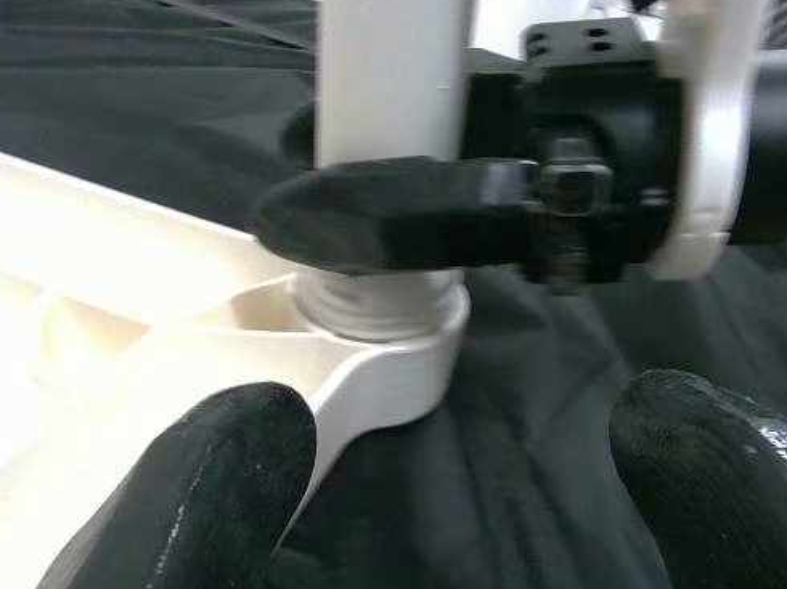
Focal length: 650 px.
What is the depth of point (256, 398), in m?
0.091
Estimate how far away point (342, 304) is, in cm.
18.4
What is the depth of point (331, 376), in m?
0.177
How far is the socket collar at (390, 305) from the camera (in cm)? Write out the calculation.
Physical size ≈ 5.3 cm
Edges: (292, 304), (464, 307)
Size in pixels = √((464 − 292)² + (307 − 304)²) = 172 px
Distance from the camera = focal length × physical size ÷ size in pixels = 650 × 5.3 ÷ 172 = 20.0 cm
